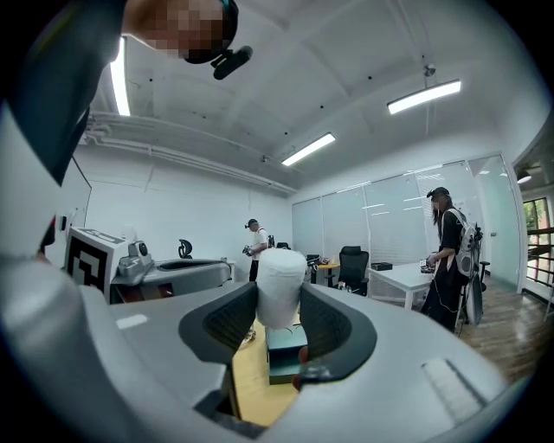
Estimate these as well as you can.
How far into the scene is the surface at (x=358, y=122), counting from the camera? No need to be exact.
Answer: Somewhere near 206 centimetres.
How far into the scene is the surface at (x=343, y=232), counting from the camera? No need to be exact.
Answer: Somewhere near 269 centimetres.
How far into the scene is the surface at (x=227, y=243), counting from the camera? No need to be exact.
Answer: Somewhere near 282 centimetres.
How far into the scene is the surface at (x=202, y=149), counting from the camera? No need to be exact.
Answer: Somewhere near 254 centimetres.
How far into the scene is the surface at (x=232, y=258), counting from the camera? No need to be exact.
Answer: Somewhere near 285 centimetres.
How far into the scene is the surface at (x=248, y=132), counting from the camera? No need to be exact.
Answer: Somewhere near 266 centimetres.
